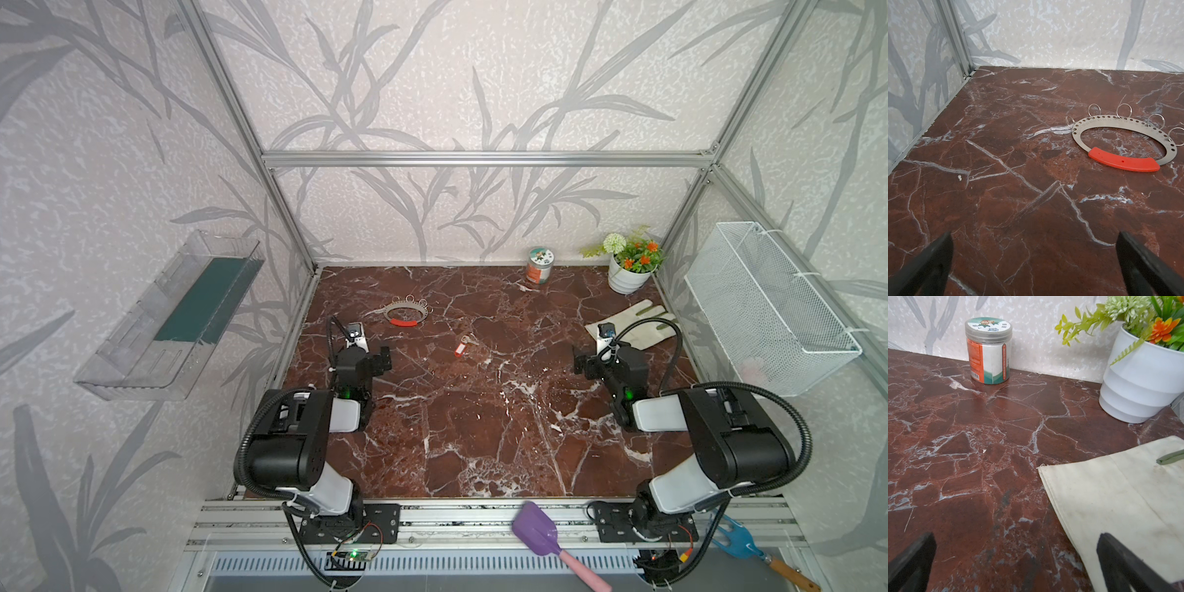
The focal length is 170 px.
Prompt: how far left-right is the cream cloth glove @ <1142, 501> relative to the hand
Answer in cm. Use signs: + is left.
Response: -14.8

Prompt: Project the fingertip-to-cream cloth glove @ <1142, 501> vector onto the approach axis: how long is it, in cm?
Response: 7.9

